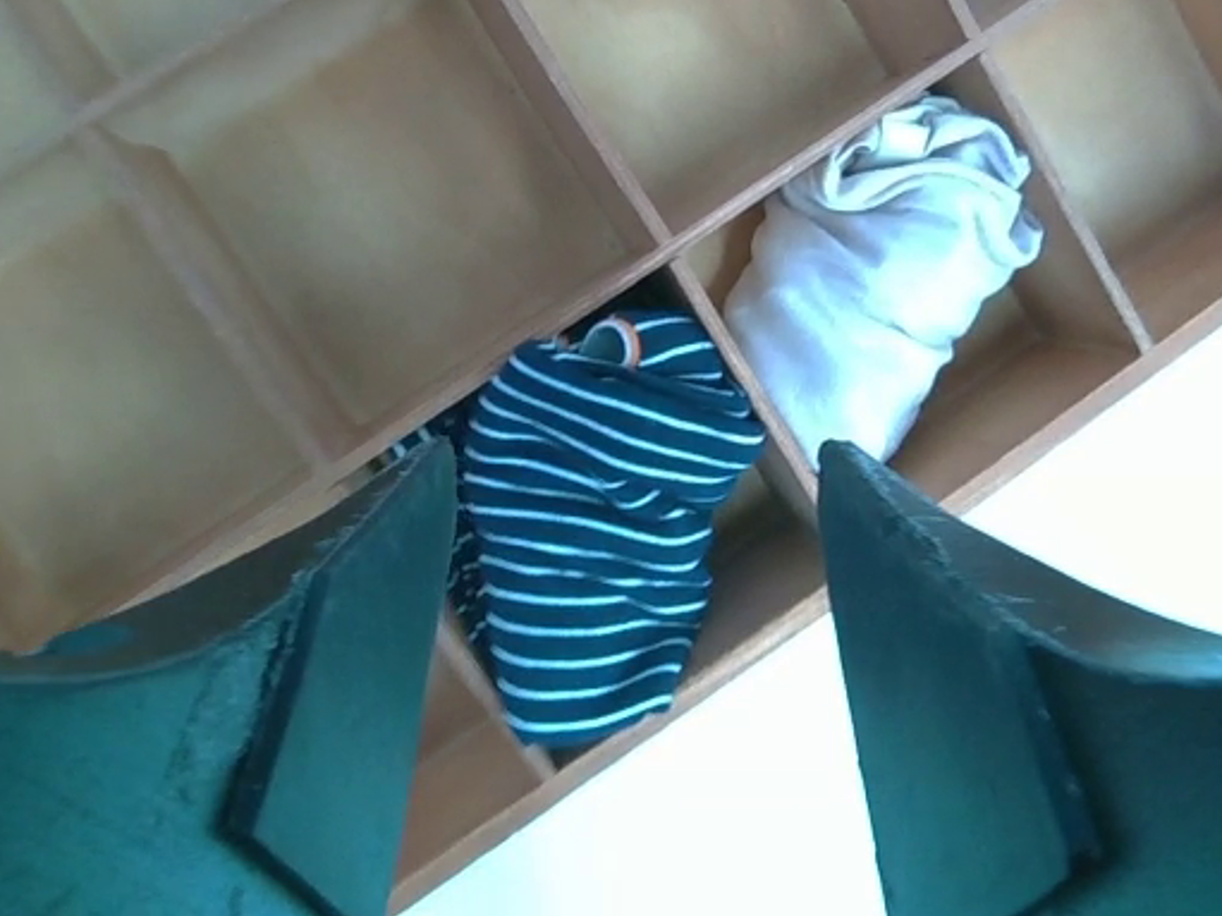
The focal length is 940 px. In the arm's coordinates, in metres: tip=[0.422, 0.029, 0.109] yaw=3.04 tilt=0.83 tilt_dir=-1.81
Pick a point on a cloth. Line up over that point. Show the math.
Cloth: pixel (606, 446)
Where the gripper would land: (594, 410)
Gap right in the image ~ 0.003 m
Gap up in the image ~ -0.009 m
Image right, in the arm's axes = (cos(yaw), sin(yaw)) = (cos(3.04), sin(3.04)) = (-0.995, 0.101)
Image up, in the arm's axes = (-sin(yaw), cos(yaw)) = (-0.101, -0.995)
Move = gap right * image right + gap up * image up = 0.003 * (-0.995, 0.101) + (-0.009) * (-0.101, -0.995) = (-0.002, 0.009) m
Target = tip + move = (0.422, 0.029) + (-0.002, 0.009) = (0.420, 0.038) m
Distance to move = sqrt((-0.002)**2 + 0.009**2) = 0.009 m
Lined up before the move (within 0.02 m)? 0.009 < 0.02, so yes
